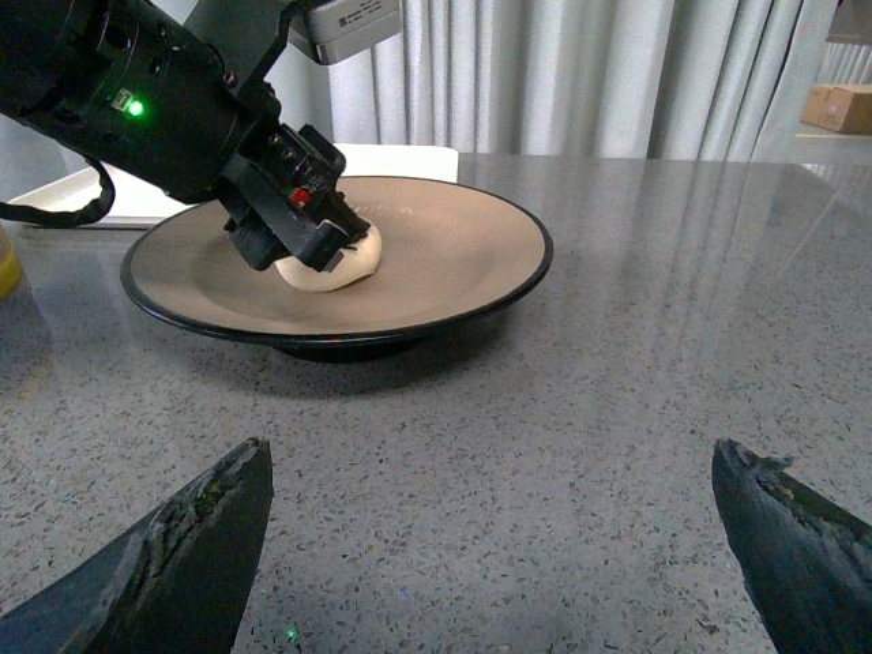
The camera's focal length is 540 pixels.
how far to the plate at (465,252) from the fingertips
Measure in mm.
It measures 242 millimetres.
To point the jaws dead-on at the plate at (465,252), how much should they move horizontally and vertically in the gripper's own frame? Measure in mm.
The gripper should go 9 millimetres to the right and 54 millimetres down.
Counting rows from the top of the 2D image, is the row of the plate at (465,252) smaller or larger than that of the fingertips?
The row number is smaller for the plate at (465,252).
